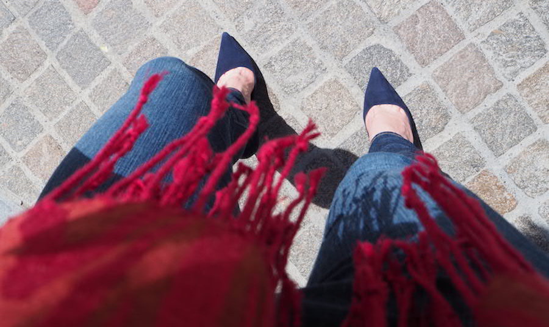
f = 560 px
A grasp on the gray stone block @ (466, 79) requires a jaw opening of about 9.4 cm.
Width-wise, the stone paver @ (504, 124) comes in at 8.7 cm.
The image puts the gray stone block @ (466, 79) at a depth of 95.0 cm.
